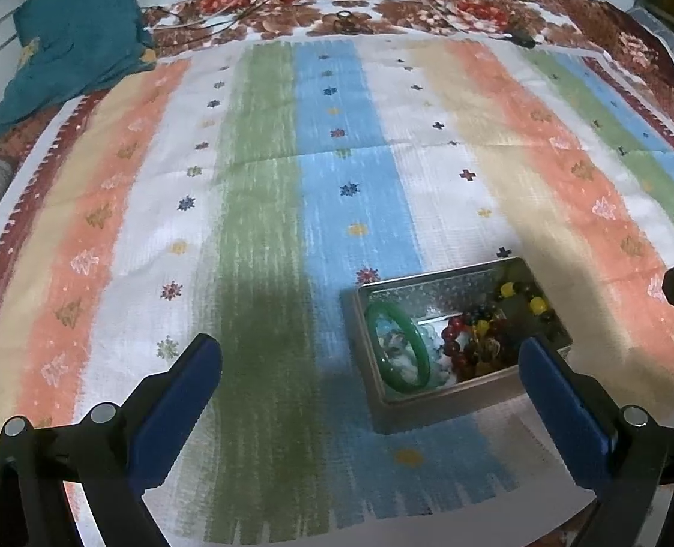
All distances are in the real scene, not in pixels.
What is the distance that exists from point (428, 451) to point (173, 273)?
277 millimetres

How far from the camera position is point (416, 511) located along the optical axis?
203 mm

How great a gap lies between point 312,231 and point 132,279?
194mm

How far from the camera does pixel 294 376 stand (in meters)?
0.28

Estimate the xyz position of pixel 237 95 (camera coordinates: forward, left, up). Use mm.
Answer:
(529, 166, 280)

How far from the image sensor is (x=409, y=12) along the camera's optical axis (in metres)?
0.72

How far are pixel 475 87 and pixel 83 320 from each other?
0.65 meters

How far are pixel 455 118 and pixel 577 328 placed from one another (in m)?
0.34

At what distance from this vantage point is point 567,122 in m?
0.49

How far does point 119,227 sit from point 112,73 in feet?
1.60

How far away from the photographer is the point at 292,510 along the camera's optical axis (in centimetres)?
21.3

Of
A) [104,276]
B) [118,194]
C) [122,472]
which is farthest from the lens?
[118,194]

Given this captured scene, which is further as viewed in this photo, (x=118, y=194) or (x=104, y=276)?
(x=118, y=194)

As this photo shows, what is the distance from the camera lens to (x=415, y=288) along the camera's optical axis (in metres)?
0.27

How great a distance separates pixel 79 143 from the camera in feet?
1.60

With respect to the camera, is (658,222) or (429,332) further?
(658,222)

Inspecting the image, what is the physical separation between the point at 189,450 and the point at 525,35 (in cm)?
102.2

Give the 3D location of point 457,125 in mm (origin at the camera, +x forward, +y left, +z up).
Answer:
(468, -167, 207)

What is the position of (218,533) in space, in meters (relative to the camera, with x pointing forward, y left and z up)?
(0.196, 0.084, -0.178)

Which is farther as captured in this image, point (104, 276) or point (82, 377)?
point (104, 276)

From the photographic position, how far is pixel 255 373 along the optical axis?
11.10 inches

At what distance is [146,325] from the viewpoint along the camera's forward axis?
30.7 centimetres

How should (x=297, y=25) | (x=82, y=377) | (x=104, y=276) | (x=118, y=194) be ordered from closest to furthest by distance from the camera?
(x=82, y=377)
(x=104, y=276)
(x=118, y=194)
(x=297, y=25)
